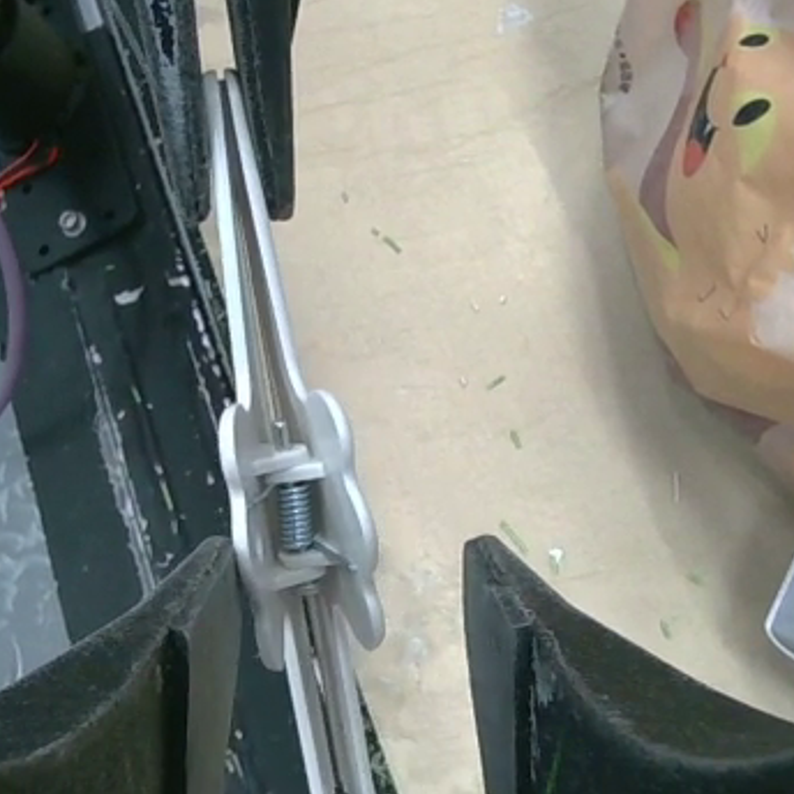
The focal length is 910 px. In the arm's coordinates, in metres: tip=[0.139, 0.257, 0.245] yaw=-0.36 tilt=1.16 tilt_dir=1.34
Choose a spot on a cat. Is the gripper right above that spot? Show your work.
Cat: at (746, 171)
Going straight down, the gripper lands at: (358, 554)
Offset right in the image ≈ 0.085 m
Offset up in the image ≈ 0.125 m
Image right, in the arm's axes = (cos(yaw), sin(yaw)) = (cos(-0.36), sin(-0.36)) = (0.936, -0.352)
Image up, in the arm's axes = (-sin(yaw), cos(yaw)) = (0.352, 0.936)
Move = offset right × image right + offset up × image up = 0.085 × (0.936, -0.352) + 0.125 × (0.352, 0.936) = (0.124, 0.087) m
New position = tip + move = (0.139, 0.257) + (0.124, 0.087) = (0.263, 0.344) m
Distance to move = √(0.124² + 0.087²) = 0.151 m
Lined up (within 0.02 m)? 0.151 ≥ 0.02, so no
